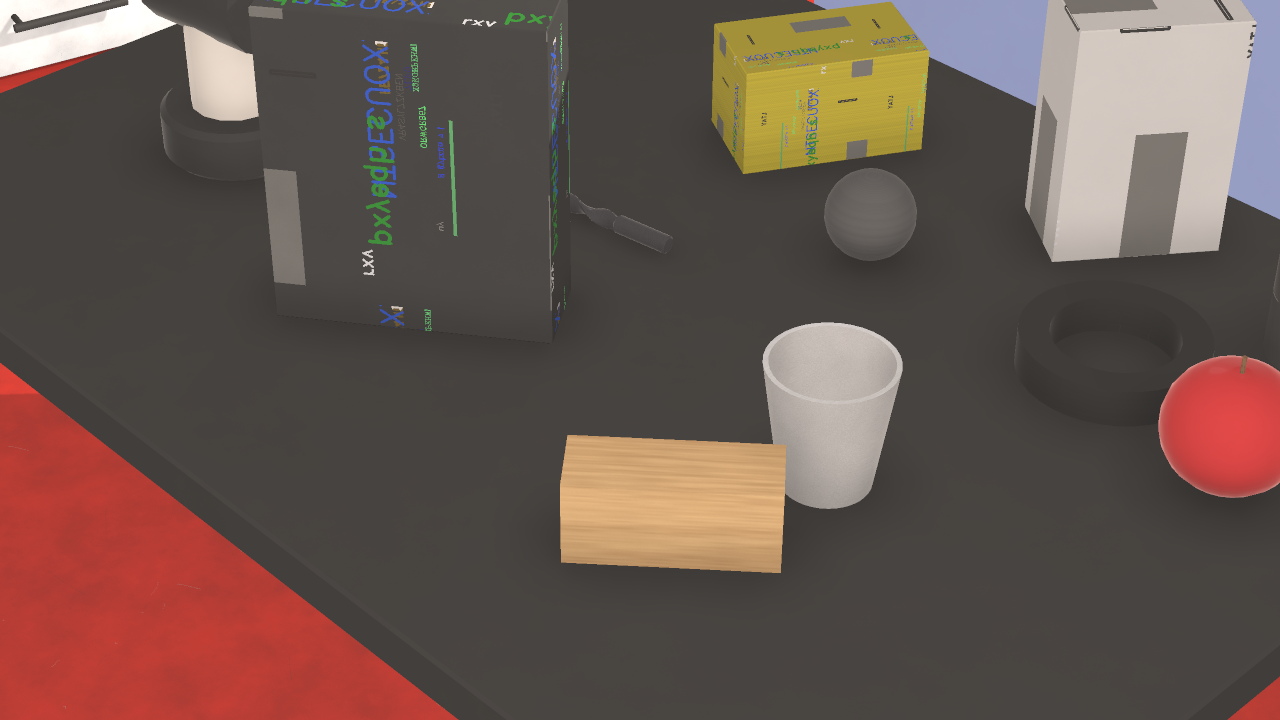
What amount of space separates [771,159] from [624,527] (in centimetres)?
40.8

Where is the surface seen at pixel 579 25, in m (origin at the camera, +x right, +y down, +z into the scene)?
(-0.043, -0.240, 1.787)

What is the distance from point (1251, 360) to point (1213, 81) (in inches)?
8.57

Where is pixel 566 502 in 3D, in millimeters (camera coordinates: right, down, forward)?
(-38, 73, 1282)

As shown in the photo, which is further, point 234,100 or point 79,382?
point 234,100

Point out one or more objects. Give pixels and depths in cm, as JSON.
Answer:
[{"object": "cup", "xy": [827, 429], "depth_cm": 130.1}, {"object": "block", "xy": [672, 503], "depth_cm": 127.7}]

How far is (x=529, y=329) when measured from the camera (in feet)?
4.796

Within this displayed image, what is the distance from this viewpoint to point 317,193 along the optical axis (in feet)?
4.696

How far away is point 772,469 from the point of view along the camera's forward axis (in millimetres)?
1288

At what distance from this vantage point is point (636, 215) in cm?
158.1

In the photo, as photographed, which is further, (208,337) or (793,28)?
(793,28)

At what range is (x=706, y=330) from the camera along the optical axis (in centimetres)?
147.8

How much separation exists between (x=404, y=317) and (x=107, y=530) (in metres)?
0.985

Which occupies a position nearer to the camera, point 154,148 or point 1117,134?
point 1117,134

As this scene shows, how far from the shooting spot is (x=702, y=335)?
1474mm

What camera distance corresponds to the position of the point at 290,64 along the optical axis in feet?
4.541

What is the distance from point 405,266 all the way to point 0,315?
24.9 centimetres

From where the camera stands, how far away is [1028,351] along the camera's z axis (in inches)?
55.97
